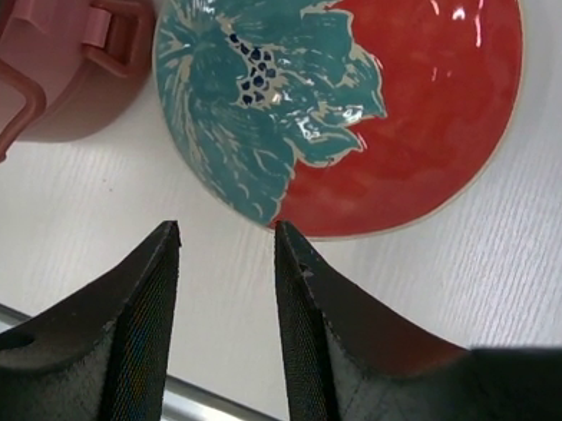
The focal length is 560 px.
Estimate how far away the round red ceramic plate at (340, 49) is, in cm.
32.1
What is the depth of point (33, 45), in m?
0.242
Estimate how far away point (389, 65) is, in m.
0.330
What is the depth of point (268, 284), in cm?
35.6
